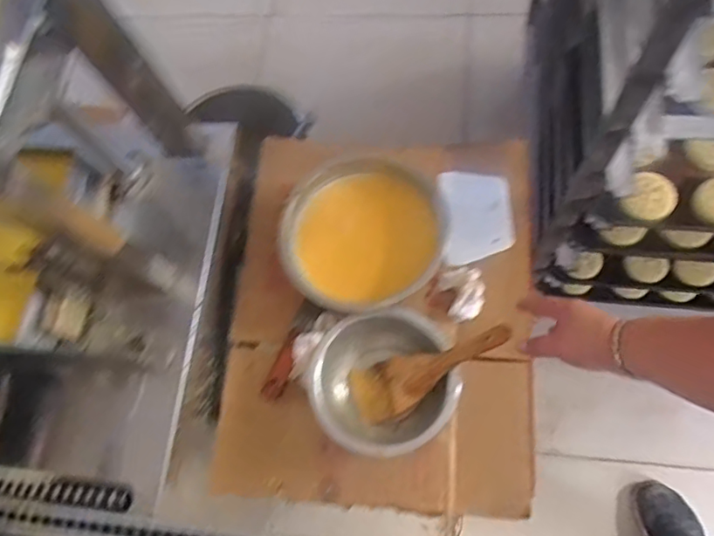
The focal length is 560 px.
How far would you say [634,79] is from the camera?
566 millimetres

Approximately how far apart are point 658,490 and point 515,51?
1.235m

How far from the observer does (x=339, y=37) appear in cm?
187.1

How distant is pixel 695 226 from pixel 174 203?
734mm

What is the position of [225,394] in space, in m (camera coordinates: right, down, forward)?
(-0.188, 0.180, 0.802)

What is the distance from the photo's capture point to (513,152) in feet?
2.710

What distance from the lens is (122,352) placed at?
27.41 inches

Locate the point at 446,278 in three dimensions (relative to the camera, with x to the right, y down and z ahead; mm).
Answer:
(128, 16, 803)

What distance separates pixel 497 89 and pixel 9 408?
63.83 inches

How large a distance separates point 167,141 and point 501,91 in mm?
1335

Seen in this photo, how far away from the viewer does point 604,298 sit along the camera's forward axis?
1.097m

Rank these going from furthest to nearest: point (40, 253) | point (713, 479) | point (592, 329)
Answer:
point (713, 479)
point (40, 253)
point (592, 329)

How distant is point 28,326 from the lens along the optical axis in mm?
674

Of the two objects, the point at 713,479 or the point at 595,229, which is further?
the point at 713,479

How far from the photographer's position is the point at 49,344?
0.688 meters

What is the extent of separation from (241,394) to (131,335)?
17.7cm

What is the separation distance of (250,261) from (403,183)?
0.266m

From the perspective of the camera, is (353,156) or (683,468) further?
(683,468)

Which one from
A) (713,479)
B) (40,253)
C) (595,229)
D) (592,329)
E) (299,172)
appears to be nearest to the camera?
(592,329)

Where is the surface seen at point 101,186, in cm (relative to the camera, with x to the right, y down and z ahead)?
(-35.9, -11.5, 79.0)

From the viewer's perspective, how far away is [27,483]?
2.138 feet

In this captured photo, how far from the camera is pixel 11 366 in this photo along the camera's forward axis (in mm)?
686
